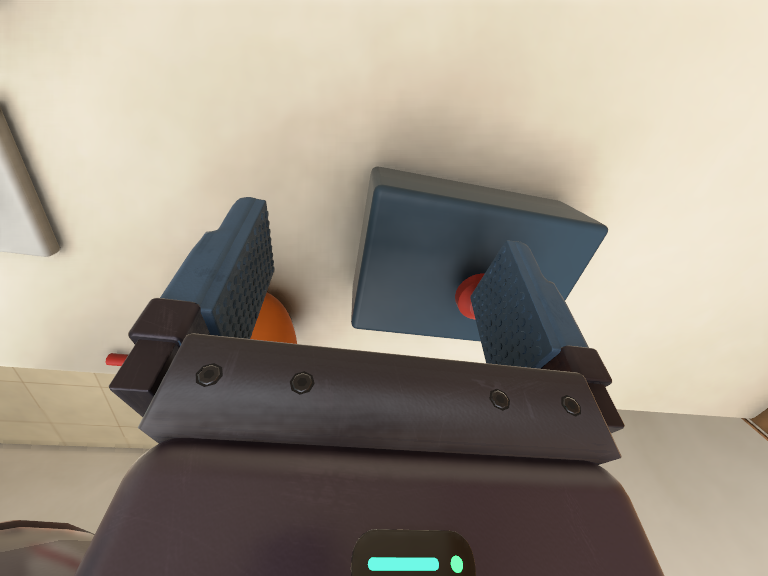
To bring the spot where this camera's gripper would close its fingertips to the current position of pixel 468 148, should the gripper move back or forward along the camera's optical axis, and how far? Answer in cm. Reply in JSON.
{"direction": "forward", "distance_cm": 4.9}

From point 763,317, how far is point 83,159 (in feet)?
1.77

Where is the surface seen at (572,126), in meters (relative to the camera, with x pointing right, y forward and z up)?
(0.112, 0.177, 0.096)

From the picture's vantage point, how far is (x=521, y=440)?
0.06 meters

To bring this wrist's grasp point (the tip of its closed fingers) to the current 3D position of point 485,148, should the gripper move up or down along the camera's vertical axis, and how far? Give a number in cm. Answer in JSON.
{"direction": "up", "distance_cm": 7.0}

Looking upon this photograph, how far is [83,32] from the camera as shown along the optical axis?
0.463 feet

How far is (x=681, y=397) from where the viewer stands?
1.102 feet

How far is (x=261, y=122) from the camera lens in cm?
16.6

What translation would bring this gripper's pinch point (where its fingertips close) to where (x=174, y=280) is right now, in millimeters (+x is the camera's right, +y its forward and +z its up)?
(-55, -52, -12)

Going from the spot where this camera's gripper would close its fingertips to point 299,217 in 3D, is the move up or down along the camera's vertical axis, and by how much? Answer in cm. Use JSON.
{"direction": "up", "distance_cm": 3.2}

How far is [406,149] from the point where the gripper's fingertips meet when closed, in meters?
0.08

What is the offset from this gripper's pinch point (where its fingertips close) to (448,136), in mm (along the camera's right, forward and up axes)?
(38, 45, 75)

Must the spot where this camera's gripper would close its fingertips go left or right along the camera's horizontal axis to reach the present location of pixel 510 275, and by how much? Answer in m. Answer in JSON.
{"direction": "right", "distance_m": 0.049}

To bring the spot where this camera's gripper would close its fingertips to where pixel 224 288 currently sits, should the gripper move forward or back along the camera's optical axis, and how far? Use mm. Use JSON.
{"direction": "back", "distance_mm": 49}

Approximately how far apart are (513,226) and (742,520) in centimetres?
101.9

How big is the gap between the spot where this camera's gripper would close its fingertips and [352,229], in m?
0.08

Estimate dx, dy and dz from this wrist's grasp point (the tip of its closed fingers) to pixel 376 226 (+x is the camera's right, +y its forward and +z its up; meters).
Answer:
(-0.004, 0.020, 0.017)

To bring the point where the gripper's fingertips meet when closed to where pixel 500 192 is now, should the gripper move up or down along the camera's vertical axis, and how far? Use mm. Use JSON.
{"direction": "up", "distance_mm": 44}

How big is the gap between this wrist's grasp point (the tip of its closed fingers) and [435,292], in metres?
0.06

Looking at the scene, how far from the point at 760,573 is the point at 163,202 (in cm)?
119.2
